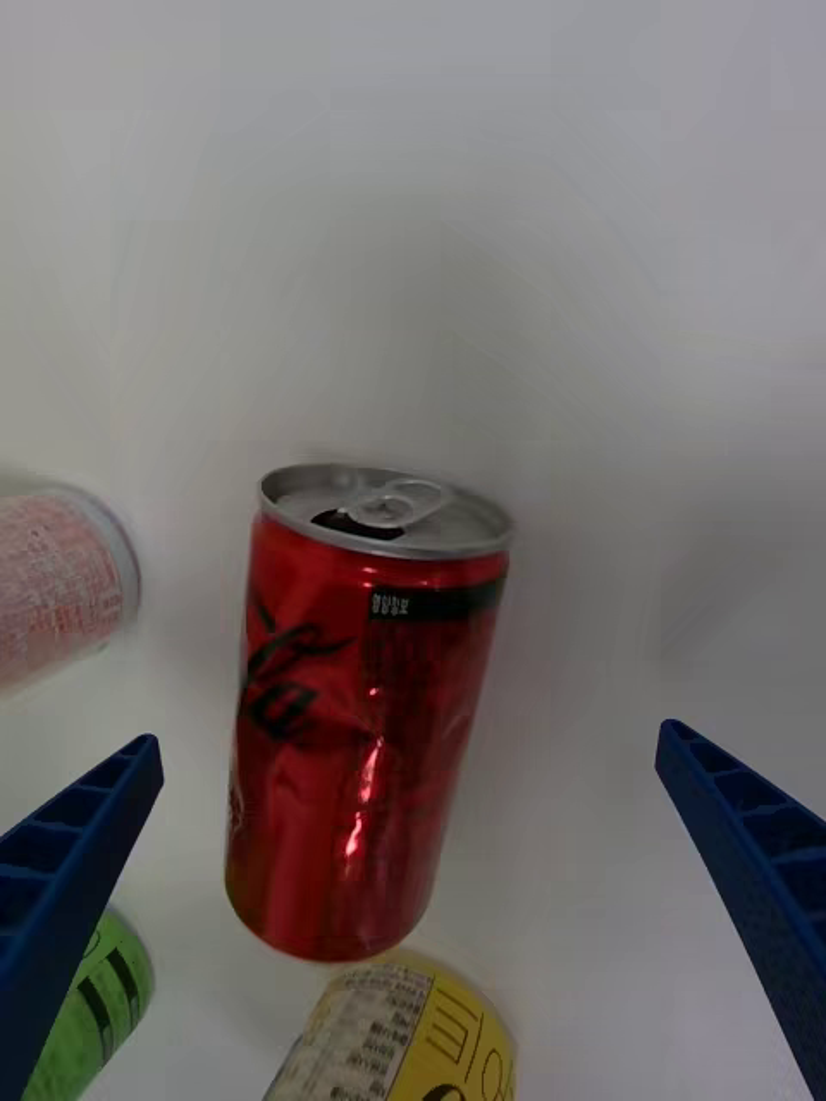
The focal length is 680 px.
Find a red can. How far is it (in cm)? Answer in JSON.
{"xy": [365, 716], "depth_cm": 12.6}
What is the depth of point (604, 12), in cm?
12.5
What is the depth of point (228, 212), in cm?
16.3
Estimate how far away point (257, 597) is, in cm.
13.1
